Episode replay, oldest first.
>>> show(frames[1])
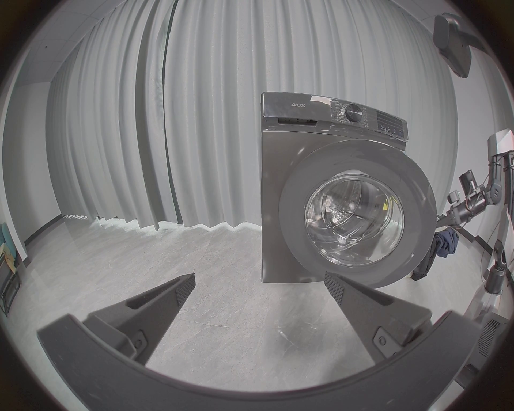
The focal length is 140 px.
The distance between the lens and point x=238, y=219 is 1.195 m.
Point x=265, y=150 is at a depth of 0.423 m.
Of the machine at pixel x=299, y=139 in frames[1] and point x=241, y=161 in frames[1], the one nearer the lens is the machine at pixel x=299, y=139 in frames[1].
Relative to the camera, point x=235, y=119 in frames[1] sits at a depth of 0.869 m.
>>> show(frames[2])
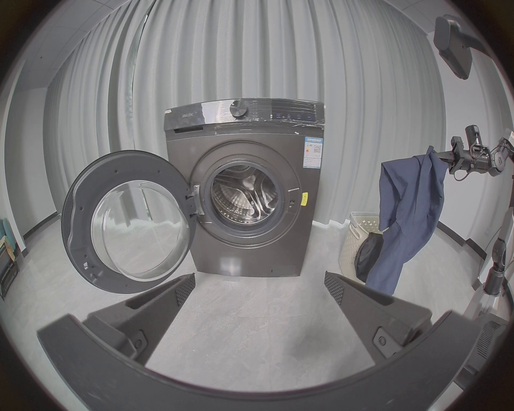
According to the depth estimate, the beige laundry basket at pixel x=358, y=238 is 0.581 m from the camera.
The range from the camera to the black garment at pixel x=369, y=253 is 0.471 m.
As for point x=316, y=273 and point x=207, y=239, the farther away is point x=316, y=273.
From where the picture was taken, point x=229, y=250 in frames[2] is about 0.647 m away.
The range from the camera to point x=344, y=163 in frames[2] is 1.048 m.
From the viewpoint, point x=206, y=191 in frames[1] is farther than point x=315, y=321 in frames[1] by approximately 0.571 m.
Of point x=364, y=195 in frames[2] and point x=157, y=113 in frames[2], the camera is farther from point x=364, y=195 in frames[2].
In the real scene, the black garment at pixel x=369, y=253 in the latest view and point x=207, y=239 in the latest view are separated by 0.732 m, point to point.
